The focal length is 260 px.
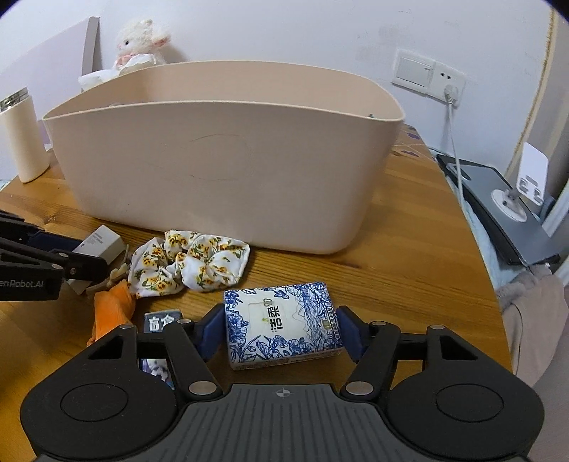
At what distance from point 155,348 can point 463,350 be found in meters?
0.10

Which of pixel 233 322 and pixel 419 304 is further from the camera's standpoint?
pixel 419 304

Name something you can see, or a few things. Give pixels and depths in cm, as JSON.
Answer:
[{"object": "blue-patterned pack", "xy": [281, 325], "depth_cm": 13.0}]

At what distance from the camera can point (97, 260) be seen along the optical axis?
14.7 cm

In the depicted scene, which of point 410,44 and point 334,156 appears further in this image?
point 410,44

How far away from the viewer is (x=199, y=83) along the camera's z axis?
280 millimetres

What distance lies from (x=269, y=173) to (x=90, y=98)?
0.774ft

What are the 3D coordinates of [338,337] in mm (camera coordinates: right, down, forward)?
(27, 45, 129)

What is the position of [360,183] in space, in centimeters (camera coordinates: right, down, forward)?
(4.5, -3.9, 15.2)

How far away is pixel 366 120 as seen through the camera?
11.8 cm

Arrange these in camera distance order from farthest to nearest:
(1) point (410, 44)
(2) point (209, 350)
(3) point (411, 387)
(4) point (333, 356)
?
(1) point (410, 44)
(4) point (333, 356)
(2) point (209, 350)
(3) point (411, 387)

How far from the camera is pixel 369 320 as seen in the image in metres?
0.18

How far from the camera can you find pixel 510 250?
1.092 ft

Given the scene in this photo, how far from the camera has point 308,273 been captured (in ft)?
0.66

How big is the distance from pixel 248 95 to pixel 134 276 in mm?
252

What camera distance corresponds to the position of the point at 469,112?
46.2cm

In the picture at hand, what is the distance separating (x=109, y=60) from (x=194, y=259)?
76.3 centimetres

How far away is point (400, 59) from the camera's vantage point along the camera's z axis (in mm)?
425
